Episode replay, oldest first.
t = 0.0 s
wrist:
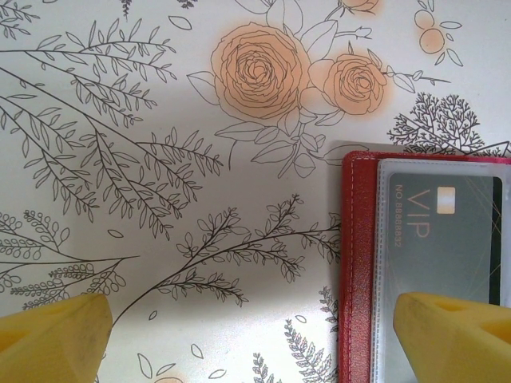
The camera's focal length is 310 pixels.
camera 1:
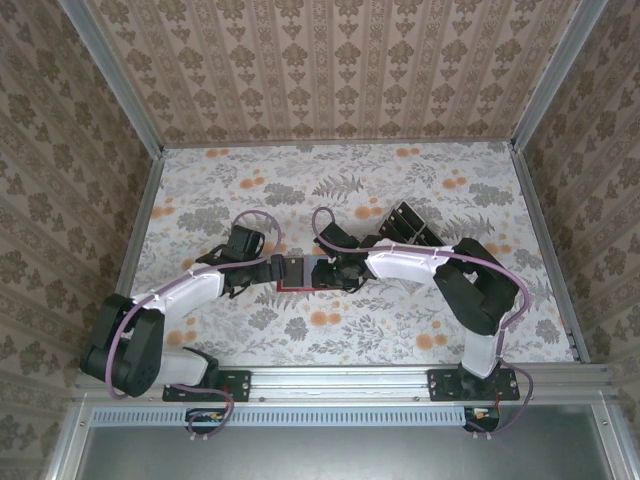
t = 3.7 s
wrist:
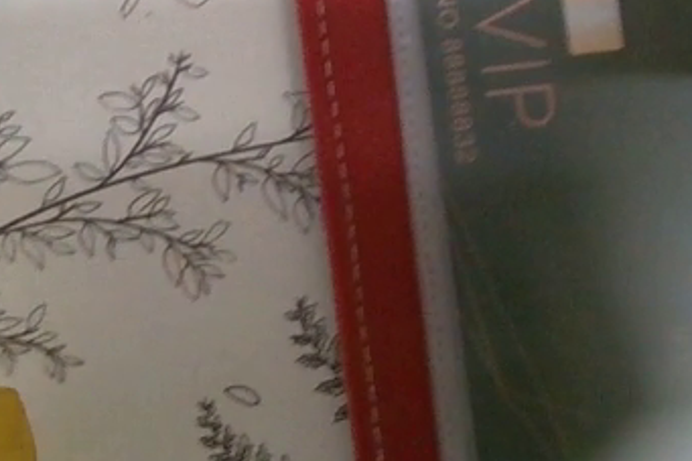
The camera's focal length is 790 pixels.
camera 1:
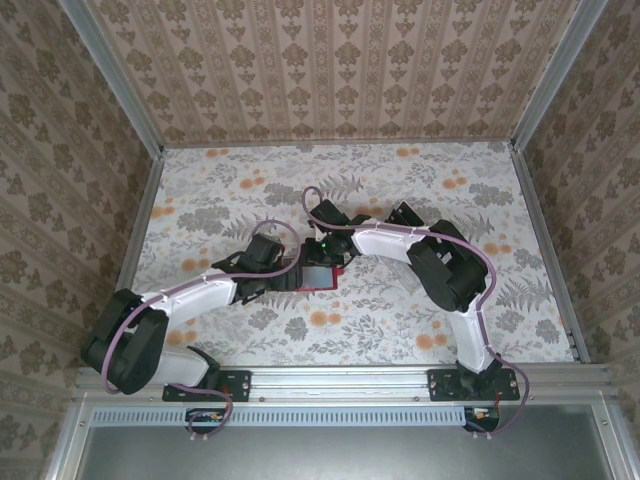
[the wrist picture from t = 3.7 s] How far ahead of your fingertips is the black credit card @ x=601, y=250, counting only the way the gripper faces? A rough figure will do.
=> 3 centimeters
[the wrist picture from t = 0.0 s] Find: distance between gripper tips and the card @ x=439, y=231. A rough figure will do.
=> 8 centimeters
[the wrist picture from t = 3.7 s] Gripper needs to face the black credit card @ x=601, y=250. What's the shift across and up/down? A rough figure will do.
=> right: 3 centimeters, up: 1 centimeter
